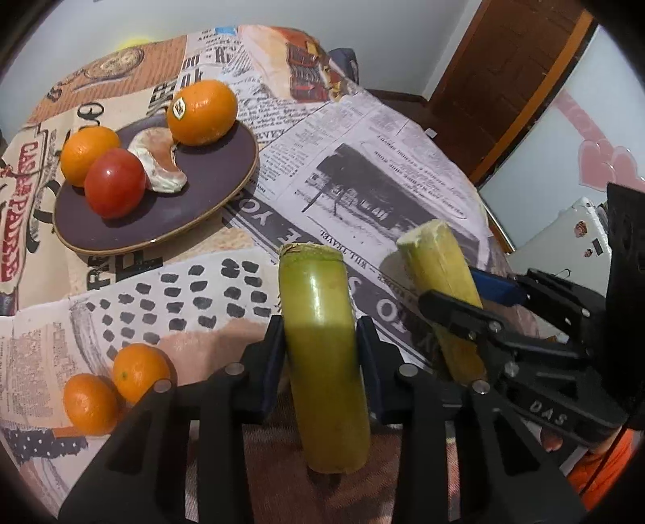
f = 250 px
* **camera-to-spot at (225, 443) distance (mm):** 45
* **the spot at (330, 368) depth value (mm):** 97
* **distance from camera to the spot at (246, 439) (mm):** 99
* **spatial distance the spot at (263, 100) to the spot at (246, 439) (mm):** 328
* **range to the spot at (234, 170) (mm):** 174
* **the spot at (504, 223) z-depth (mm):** 1008
